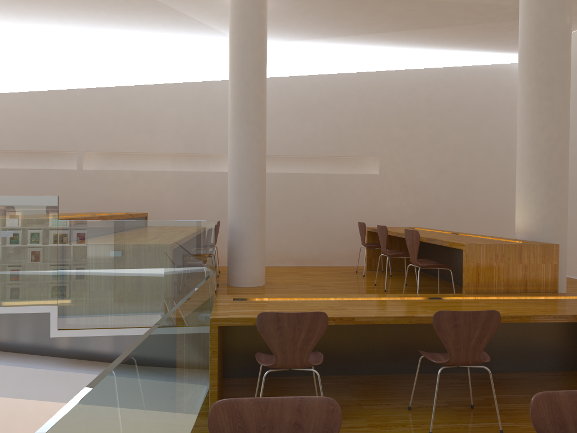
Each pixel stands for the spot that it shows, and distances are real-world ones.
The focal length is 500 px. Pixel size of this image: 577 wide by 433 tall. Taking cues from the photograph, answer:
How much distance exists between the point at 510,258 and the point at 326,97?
4.26 meters

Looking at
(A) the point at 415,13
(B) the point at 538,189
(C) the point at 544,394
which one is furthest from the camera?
(A) the point at 415,13

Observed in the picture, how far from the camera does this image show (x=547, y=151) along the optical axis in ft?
14.3

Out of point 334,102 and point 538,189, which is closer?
point 538,189

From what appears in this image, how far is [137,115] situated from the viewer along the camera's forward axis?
718 centimetres

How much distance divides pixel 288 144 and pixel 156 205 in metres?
2.11

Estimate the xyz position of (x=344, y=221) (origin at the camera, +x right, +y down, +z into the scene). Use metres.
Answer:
(0.83, 0.08, 7.47)

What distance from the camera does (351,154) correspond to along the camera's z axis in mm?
7458

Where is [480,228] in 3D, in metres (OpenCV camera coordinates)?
(2.95, 0.18, 7.65)

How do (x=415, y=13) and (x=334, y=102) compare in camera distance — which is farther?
(x=334, y=102)

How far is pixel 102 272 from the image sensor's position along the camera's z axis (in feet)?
11.6

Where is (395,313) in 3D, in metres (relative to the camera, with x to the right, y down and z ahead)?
(0.67, 0.60, 3.10)

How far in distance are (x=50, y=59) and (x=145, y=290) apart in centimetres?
513

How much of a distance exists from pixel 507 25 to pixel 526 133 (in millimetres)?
2550

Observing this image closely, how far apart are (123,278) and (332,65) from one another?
5142 millimetres

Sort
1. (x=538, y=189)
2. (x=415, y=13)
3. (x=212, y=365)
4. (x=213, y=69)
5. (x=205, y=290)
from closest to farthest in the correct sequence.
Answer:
(x=212, y=365) → (x=205, y=290) → (x=538, y=189) → (x=415, y=13) → (x=213, y=69)

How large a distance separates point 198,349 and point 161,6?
471cm

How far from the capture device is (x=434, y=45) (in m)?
7.22

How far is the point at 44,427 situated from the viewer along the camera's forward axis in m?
1.09

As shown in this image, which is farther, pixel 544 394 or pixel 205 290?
pixel 205 290

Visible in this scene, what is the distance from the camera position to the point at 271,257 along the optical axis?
7389 mm

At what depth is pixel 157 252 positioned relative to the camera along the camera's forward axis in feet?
11.8

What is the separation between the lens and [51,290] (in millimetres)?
3499
